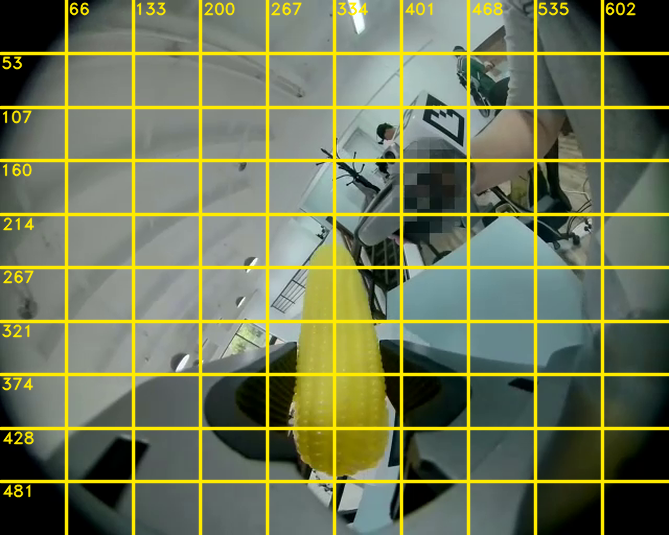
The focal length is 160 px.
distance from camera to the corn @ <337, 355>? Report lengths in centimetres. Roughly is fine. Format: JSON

{"value_cm": 7}

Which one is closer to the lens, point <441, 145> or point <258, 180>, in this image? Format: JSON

{"value": "point <441, 145>"}

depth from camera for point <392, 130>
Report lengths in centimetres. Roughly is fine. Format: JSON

{"value_cm": 142}

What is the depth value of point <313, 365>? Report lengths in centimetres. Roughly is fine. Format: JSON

{"value_cm": 7}

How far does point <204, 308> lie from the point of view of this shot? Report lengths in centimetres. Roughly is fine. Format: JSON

{"value_cm": 470}

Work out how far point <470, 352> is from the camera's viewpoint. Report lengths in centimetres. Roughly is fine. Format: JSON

{"value_cm": 38}

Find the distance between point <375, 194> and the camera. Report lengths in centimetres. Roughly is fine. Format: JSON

{"value_cm": 129}

